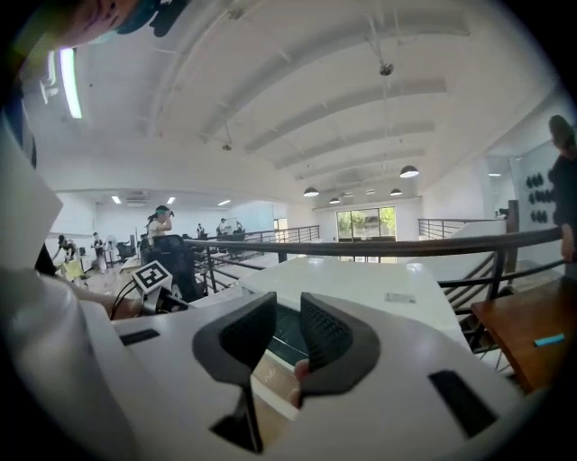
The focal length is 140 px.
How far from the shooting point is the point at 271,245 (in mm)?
1050

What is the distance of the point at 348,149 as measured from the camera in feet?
13.041

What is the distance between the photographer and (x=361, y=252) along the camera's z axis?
2.292ft

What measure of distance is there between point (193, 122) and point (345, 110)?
3448 mm

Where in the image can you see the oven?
[361, 279]

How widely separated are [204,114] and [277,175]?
3.551 meters

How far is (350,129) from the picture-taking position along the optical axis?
121.78 inches

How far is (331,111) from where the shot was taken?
242.1 centimetres

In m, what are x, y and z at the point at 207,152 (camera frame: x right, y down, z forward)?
(-2.374, -2.188, 3.284)

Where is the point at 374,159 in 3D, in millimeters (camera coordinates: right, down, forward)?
(3059, -2481, 4159)

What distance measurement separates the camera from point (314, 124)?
117.54 inches

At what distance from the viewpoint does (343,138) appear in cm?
351.8

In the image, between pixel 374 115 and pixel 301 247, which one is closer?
pixel 301 247

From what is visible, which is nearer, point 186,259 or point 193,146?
point 186,259

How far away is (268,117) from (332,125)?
1.661 meters

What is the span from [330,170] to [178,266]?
18.288 ft

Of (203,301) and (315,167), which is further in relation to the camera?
(315,167)

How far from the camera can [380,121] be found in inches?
101.54
